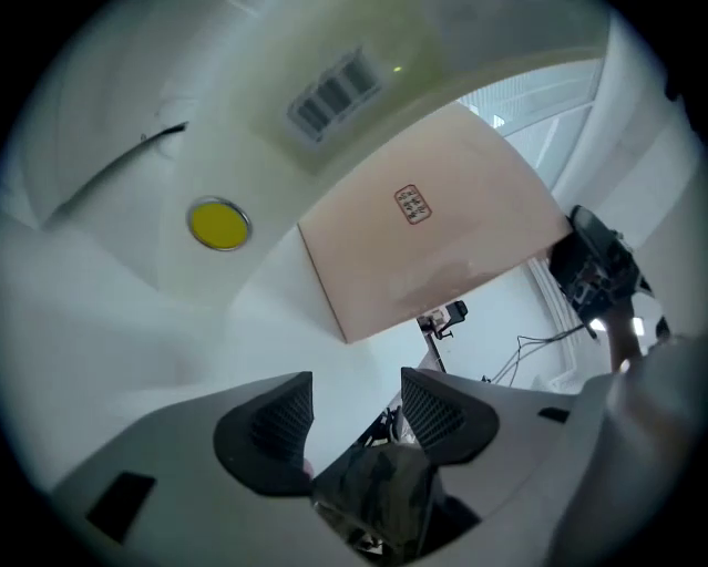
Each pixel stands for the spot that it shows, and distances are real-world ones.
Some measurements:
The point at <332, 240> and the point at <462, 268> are 19.1 cm apart.
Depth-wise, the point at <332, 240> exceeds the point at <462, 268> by 7.8 cm.
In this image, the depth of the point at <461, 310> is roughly 281.8 cm.
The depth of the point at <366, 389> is 24.9 cm.
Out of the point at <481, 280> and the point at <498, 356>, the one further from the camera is the point at <498, 356>.
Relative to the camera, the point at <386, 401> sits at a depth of 27.1 cm.
